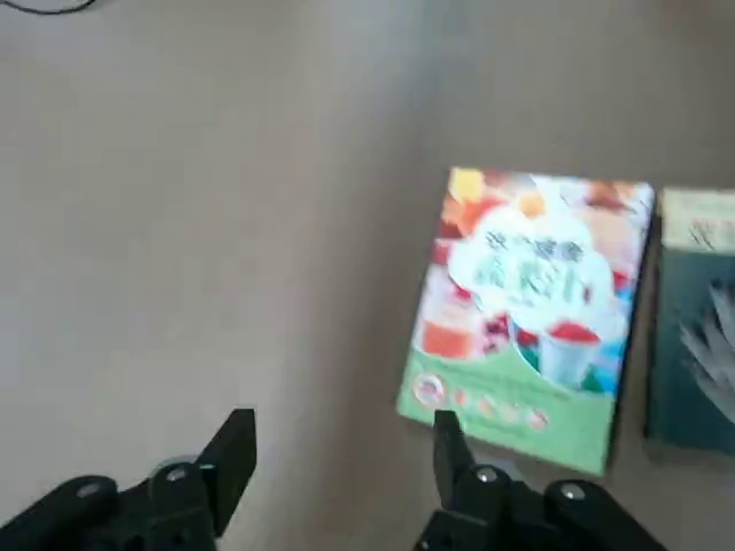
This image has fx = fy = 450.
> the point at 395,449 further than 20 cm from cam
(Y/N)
Y
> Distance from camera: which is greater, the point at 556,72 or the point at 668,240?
the point at 556,72
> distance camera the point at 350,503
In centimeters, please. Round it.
41 cm
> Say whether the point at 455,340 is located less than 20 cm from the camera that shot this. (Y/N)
N
